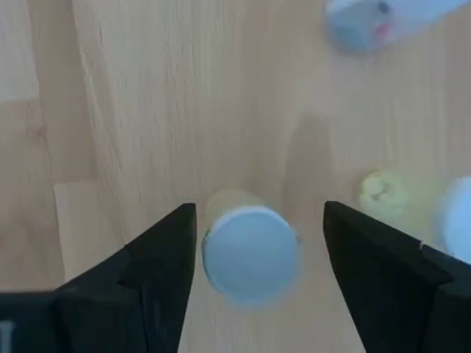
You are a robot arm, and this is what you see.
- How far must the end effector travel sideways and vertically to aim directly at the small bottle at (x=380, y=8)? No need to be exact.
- Slide 4 cm right and 7 cm up.
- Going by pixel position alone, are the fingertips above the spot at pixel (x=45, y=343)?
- Yes.
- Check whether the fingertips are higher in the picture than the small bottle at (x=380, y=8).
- No.
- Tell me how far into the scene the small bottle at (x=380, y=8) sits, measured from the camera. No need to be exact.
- Roughly 12 cm.
